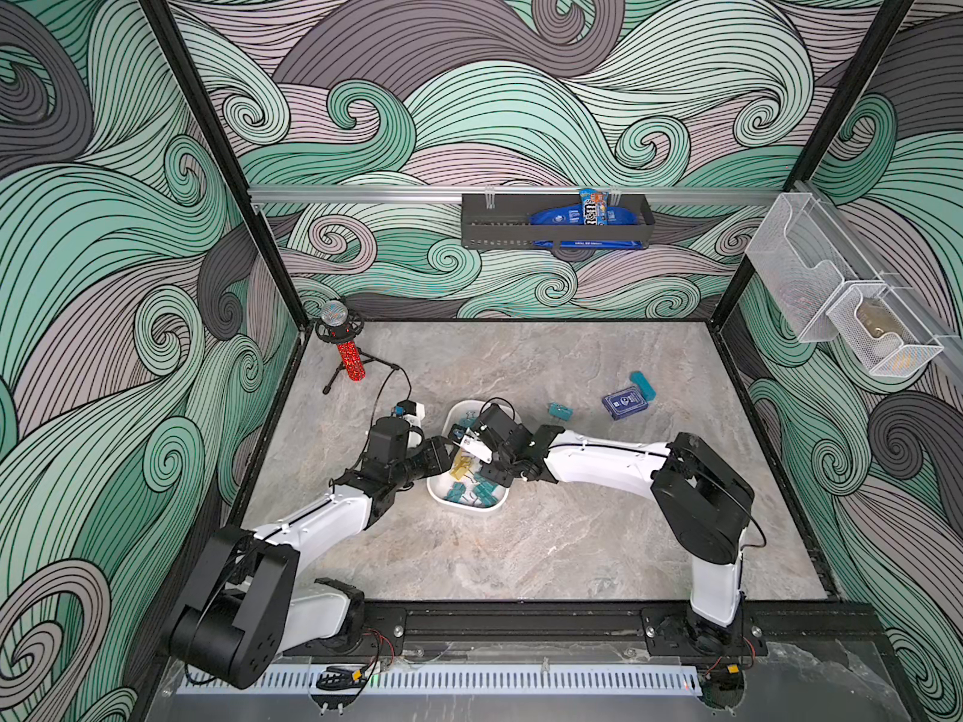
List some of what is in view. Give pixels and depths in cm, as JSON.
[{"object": "black base rail", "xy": [779, 639], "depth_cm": 74.7}, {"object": "blue snack packet", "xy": [594, 202], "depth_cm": 92.1}, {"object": "red sequin microphone", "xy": [338, 325], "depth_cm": 87.6}, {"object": "teal small box", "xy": [647, 390], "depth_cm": 106.6}, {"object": "white slotted cable duct", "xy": [274, 680], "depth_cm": 71.0}]
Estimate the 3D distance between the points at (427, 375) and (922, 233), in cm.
97.2
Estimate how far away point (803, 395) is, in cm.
94.7
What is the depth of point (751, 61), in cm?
78.1
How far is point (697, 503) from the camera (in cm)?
48.3
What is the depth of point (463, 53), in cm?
79.6
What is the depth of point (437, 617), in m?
0.774
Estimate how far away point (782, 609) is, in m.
0.778
